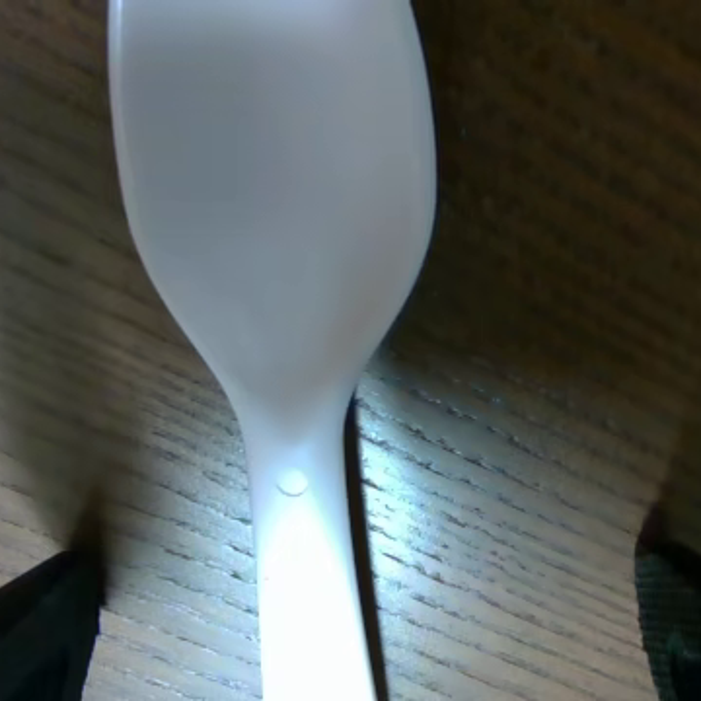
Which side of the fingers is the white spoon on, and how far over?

0.4 inches left

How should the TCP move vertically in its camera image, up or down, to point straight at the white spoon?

Up

